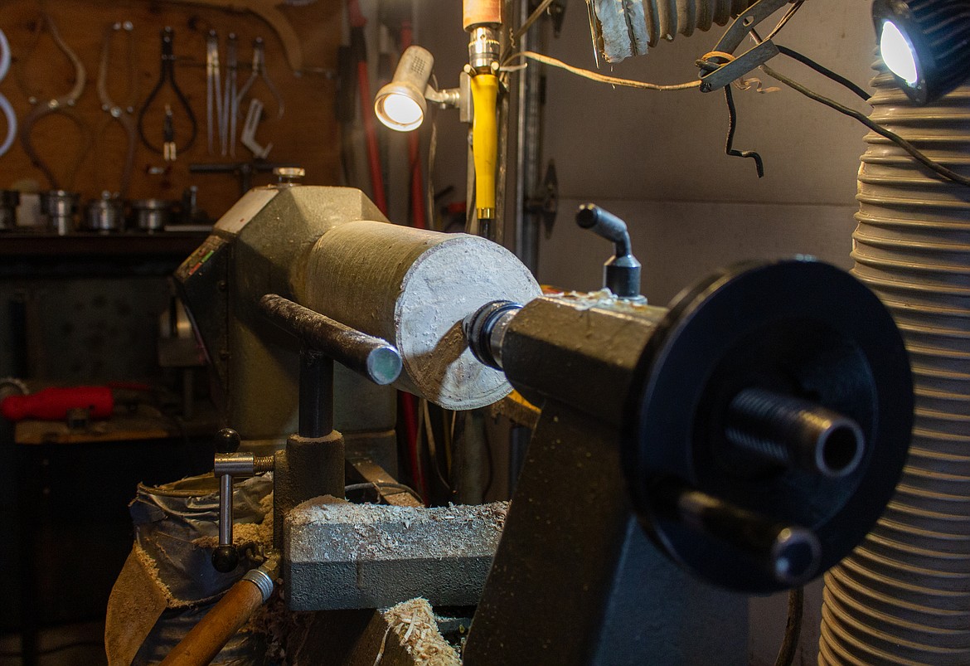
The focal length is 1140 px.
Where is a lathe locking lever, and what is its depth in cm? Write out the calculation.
Position in the image: (226, 477)
Edge pixels: (222, 572), (238, 434)
Size in the image = √((238 - 222)² + (572 - 434)²) = 139 px
Actual size ≈ 12.1 cm
Depth = focal length × actual size / size in the image = 1140 × 12.1 / 139 = 99.2 cm
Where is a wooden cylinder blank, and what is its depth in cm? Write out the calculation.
Position in the image: (419, 301)
Edge pixels: (320, 239), (511, 386)
Size in the image = √((511 - 320)² + (386 - 239)²) = 241 px
Actual size ≈ 19.1 cm
Depth = focal length × actual size / size in the image = 1140 × 19.1 / 241 = 90.3 cm
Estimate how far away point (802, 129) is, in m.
1.204
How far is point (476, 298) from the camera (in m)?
0.901
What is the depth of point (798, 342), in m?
0.706
